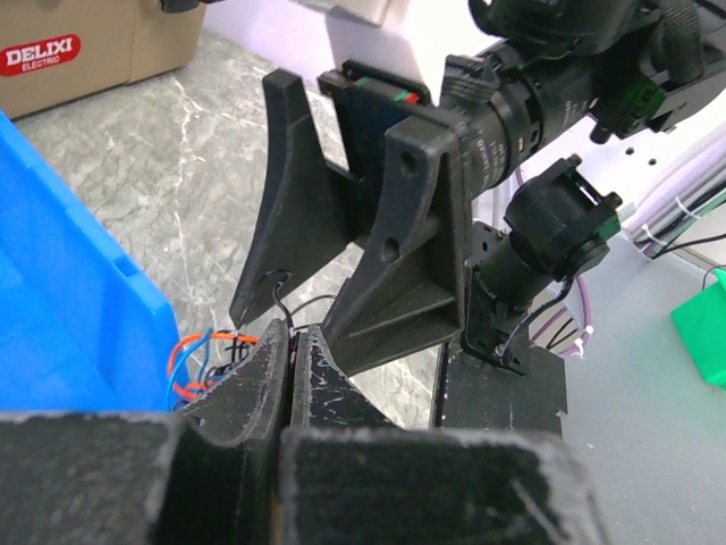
(1) Along the gripper's forward direction, how far do the fingertips have left to the blue bin at [7, 317]? (in centimetres) Just the number.
Solution: 9.6
(2) The blue bin at [7, 317], left or right of the fingertips, and how much? (in centimetres) Just the number. Count right as positive.
Solution: -19.8
